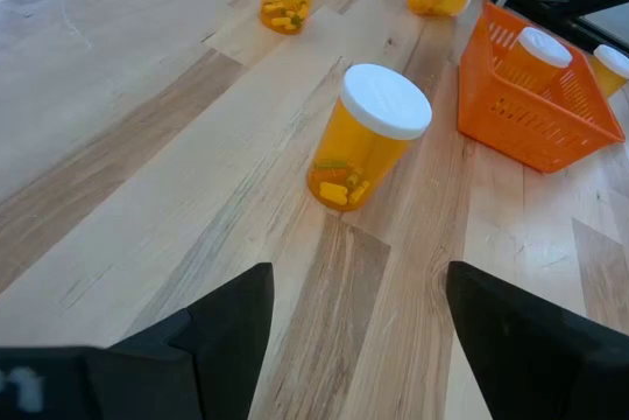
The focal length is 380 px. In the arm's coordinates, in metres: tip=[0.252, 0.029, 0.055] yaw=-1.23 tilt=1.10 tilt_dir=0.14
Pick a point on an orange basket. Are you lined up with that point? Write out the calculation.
Orange basket: pixel (551, 127)
Going straight down, the gripper lands at: (297, 358)
Offset right in the picture ≈ 0.173 m
Offset up in the picture ≈ 0.176 m
Picture right, in the arm's axes = (cos(yaw), sin(yaw)) = (cos(-1.23), sin(-1.23)) = (0.334, -0.942)
Picture up, in the arm's axes = (-sin(yaw), cos(yaw)) = (0.942, 0.334)
Move = offset right × picture right + offset up × picture up = 0.173 × (0.334, -0.942) + 0.176 × (0.942, 0.334) = (0.224, -0.104) m
Target = tip + move = (0.252, 0.029) + (0.224, -0.104) = (0.476, -0.075) m
Distance to move = √(0.224² + (-0.104)²) = 0.247 m
Lined up (within 0.02 m)? 0.247 ≥ 0.02, so no
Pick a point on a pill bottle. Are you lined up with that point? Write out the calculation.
Pill bottle: pixel (380, 118)
Going straight down, the gripper lands at: (297, 358)
Offset right in the picture ≈ 0.011 m
Offset up in the picture ≈ 0.078 m
Picture right, in the arm's axes = (cos(yaw), sin(yaw)) = (cos(-1.23), sin(-1.23)) = (0.334, -0.942)
Picture up, in the arm's axes = (-sin(yaw), cos(yaw)) = (0.942, 0.334)
Move = offset right × picture right + offset up × picture up = 0.011 × (0.334, -0.942) + 0.078 × (0.942, 0.334) = (0.077, 0.016) m
Target = tip + move = (0.252, 0.029) + (0.077, 0.016) = (0.329, 0.045) m
Distance to move = √(0.077² + 0.016²) = 0.079 m
Lined up (within 0.02 m)? 0.079 ≥ 0.02, so no
